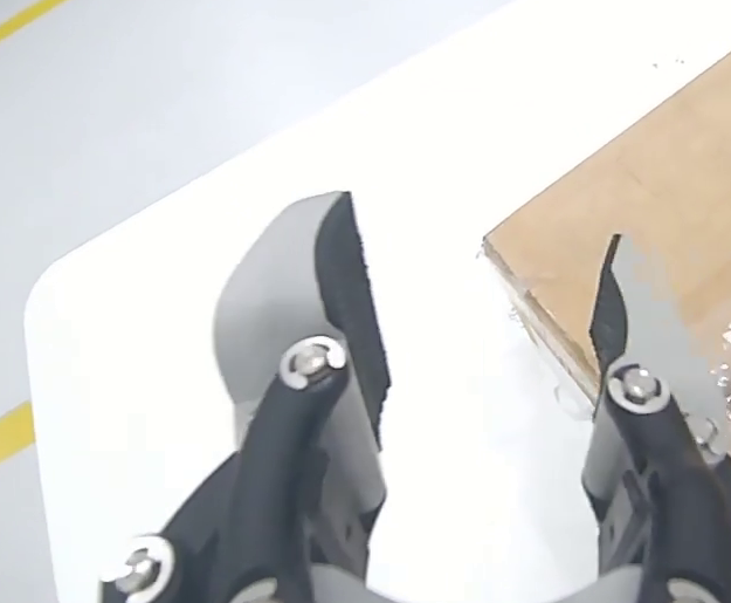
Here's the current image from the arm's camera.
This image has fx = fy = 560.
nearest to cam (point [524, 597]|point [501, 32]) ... Point [524, 597].
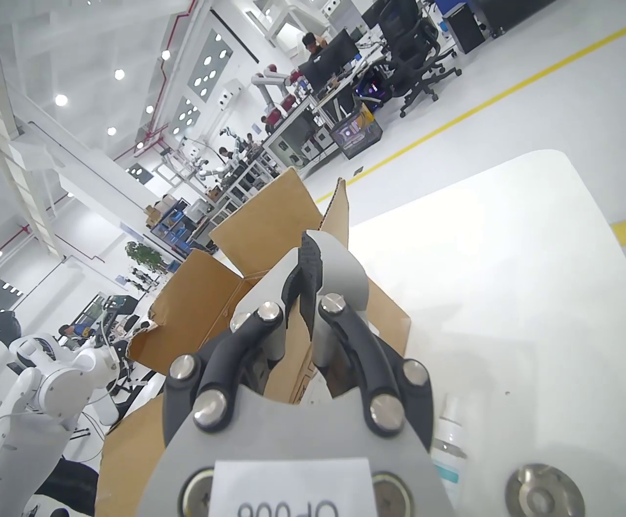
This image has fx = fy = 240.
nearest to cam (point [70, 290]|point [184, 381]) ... Point [184, 381].
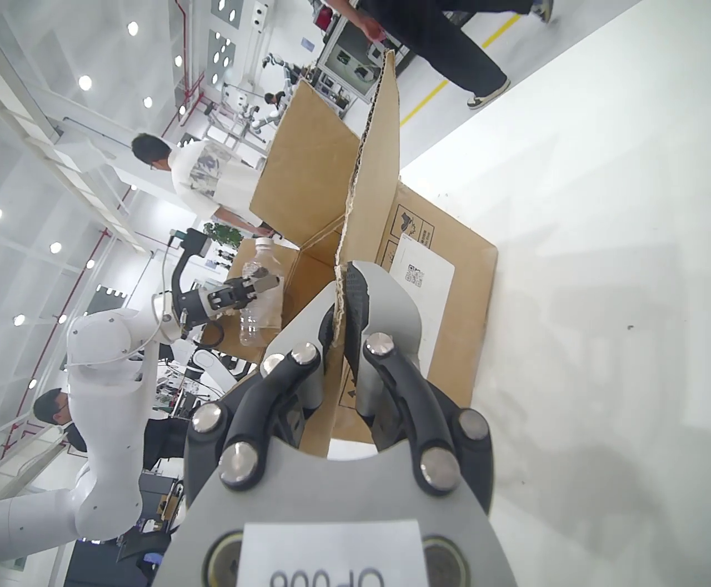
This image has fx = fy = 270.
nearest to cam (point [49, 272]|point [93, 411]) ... Point [93, 411].
